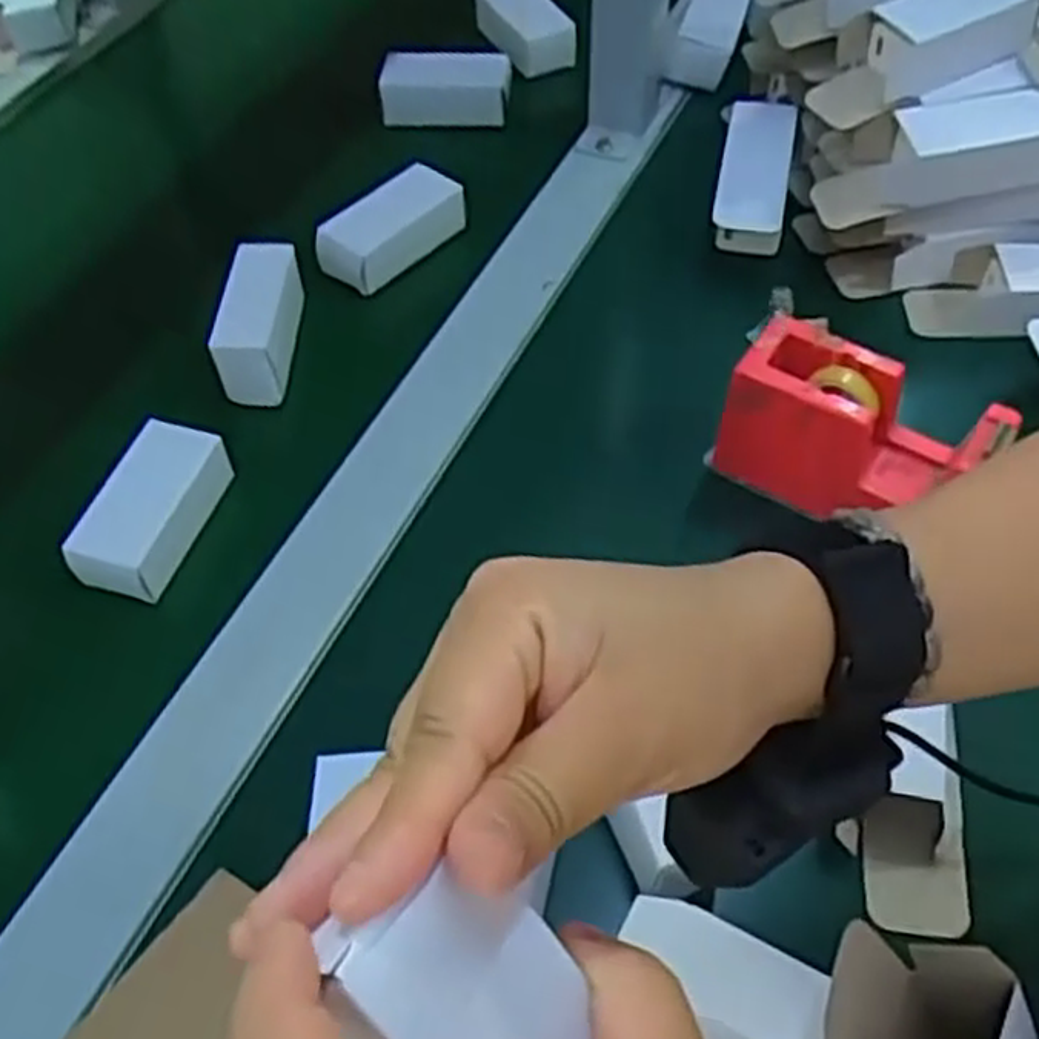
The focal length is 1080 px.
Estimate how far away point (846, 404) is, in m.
0.51
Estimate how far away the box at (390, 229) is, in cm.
68.8
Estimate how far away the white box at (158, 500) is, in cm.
55.9
